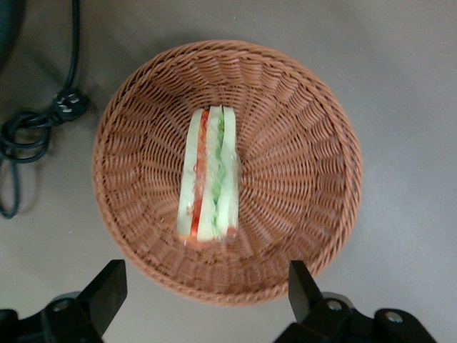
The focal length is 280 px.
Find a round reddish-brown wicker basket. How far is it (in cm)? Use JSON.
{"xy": [300, 179], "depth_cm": 32.8}
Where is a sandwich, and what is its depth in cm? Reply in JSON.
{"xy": [208, 178], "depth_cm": 28.8}
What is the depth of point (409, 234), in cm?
33.4
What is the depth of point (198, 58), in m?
0.28
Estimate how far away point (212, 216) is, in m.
0.28
